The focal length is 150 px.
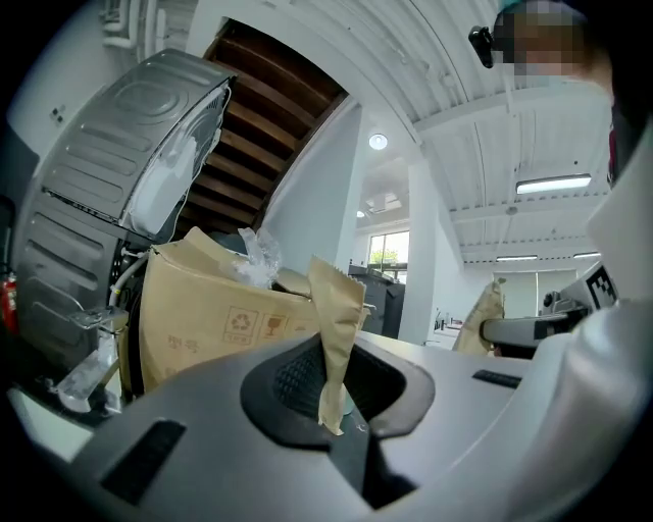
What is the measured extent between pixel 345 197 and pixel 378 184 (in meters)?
2.938

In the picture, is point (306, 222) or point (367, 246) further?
point (367, 246)

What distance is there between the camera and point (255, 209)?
1751mm

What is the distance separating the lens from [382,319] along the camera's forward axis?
1136mm

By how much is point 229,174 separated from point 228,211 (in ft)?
1.559

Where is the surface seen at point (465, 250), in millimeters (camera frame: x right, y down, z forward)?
(3997, -220, 3617)

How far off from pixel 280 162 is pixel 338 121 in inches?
28.92

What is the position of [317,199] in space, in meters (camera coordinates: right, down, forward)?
(-0.072, -0.406, 1.026)

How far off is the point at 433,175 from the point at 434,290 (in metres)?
1.237

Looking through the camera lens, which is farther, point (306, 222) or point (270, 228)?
point (270, 228)

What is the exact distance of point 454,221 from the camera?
2448mm

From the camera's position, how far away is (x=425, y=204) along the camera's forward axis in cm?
129.2

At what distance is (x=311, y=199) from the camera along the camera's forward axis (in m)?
1.103

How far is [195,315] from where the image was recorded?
0.657 feet

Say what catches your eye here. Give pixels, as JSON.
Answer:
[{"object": "brown paper strip", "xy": [336, 317]}]

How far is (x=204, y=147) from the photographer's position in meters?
0.627

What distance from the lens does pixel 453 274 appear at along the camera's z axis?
4630 mm

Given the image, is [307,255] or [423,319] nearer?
[307,255]
